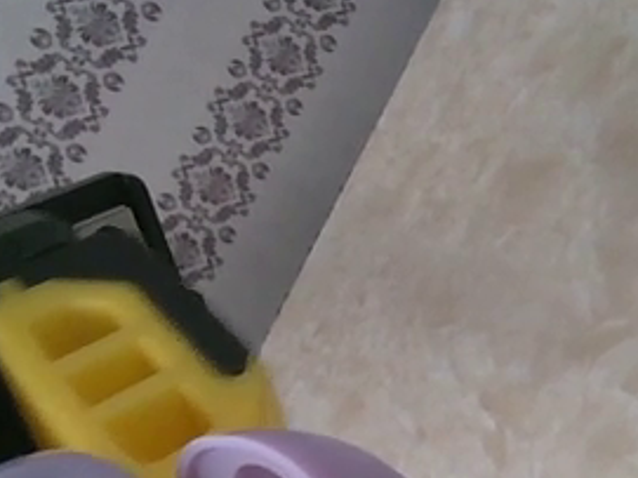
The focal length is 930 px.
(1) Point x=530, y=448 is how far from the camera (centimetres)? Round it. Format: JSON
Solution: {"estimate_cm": 43}
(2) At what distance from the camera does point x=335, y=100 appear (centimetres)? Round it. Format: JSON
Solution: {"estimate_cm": 81}
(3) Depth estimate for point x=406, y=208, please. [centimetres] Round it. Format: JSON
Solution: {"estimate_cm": 65}
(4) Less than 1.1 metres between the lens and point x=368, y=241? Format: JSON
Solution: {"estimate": true}
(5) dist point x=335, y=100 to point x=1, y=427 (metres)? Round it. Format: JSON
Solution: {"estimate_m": 0.69}
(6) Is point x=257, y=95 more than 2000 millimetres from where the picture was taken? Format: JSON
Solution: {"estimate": false}
